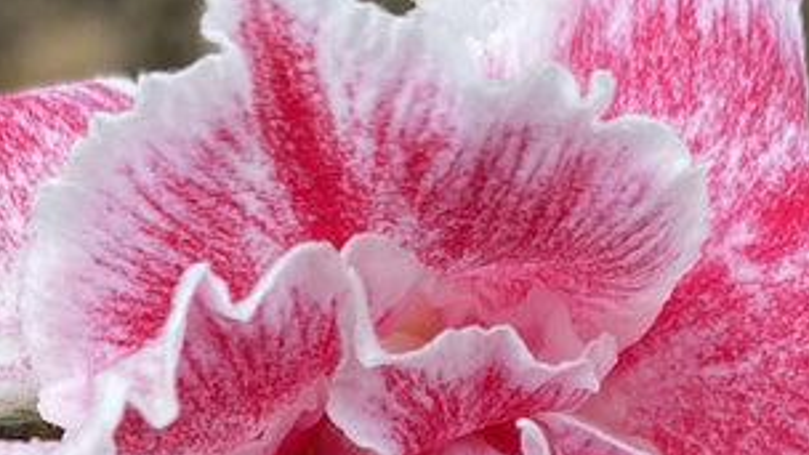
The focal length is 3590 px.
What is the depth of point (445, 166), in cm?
17.0
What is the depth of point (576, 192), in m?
0.171
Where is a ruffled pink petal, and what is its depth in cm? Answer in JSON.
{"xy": [357, 176], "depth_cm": 17.1}
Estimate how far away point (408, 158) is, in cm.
17.0
